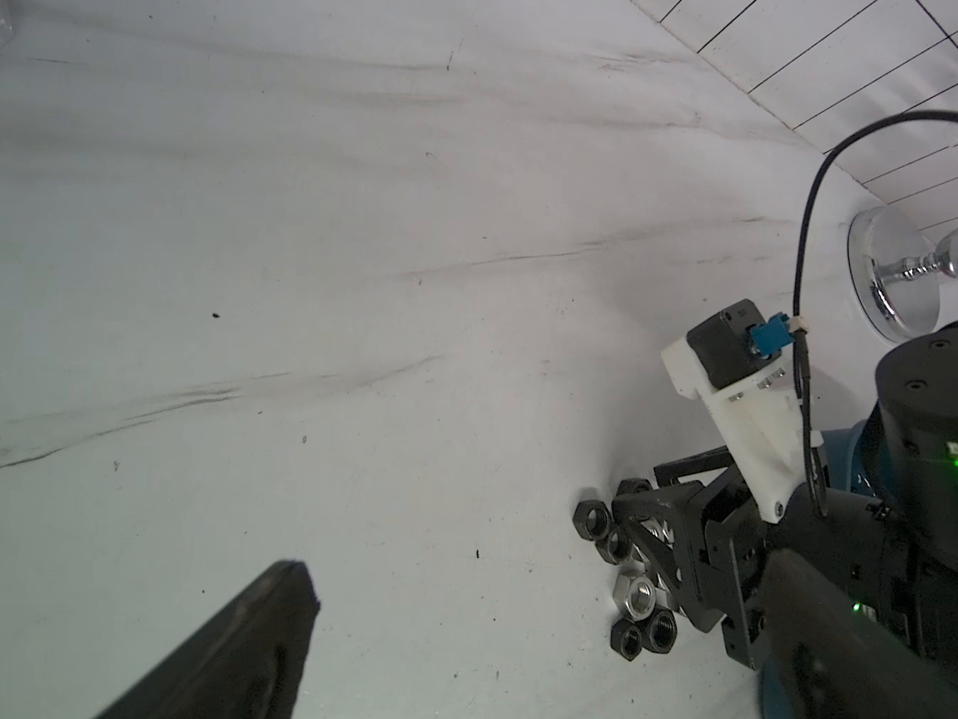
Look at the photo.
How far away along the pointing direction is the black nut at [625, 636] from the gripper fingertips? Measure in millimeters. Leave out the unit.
112
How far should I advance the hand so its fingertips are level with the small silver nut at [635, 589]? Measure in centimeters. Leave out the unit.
13.6
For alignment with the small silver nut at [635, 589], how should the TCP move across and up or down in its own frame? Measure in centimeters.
right: 7.6, then down: 20.5
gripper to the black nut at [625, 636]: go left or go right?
right
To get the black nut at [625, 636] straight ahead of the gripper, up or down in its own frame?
down
